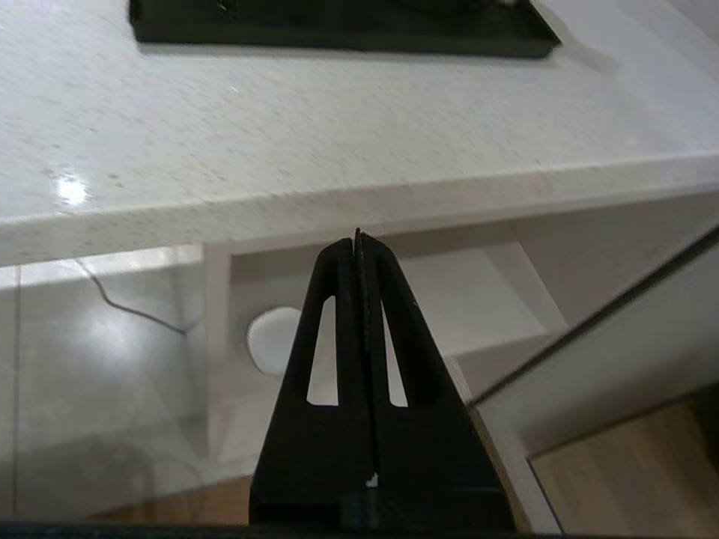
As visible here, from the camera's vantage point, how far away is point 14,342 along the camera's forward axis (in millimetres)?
995

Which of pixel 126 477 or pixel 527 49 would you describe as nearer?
pixel 527 49

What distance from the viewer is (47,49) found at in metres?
0.287

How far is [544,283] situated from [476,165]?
0.540m

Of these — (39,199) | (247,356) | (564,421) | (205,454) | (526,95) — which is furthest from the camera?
(205,454)

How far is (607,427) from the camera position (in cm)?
75.8

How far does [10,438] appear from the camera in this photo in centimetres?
90.1

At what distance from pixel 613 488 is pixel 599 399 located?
1.729 ft

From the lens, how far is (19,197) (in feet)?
0.745

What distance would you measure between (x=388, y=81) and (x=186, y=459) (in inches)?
35.56

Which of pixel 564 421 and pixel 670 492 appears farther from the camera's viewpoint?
pixel 670 492

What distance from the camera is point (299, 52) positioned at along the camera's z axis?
34.9cm

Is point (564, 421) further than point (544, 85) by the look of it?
Yes

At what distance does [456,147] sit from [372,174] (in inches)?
2.92

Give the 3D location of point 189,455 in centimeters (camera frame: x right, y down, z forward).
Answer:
(-35.9, 39.3, 97.9)

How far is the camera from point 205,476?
3.177 ft

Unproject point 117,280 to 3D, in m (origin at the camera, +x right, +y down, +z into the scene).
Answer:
(-0.590, 0.027, 1.121)

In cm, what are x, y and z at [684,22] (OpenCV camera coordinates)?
(35.6, -27.2, 56.1)

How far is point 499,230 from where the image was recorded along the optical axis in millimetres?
854

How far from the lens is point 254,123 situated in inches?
11.57

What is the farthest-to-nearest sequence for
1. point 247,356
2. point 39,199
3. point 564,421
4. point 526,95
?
point 564,421 > point 247,356 > point 526,95 > point 39,199

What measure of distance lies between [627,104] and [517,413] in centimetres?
68.0

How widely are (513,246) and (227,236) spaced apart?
652 mm
